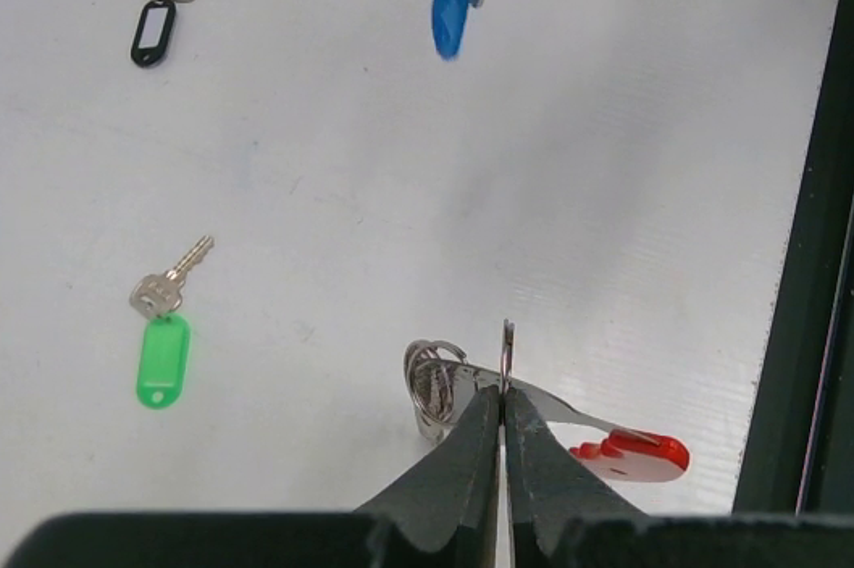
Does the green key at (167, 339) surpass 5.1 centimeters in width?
no
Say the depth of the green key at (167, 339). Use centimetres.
approximately 31.7 centimeters
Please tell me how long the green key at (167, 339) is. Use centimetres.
approximately 4.6 centimeters
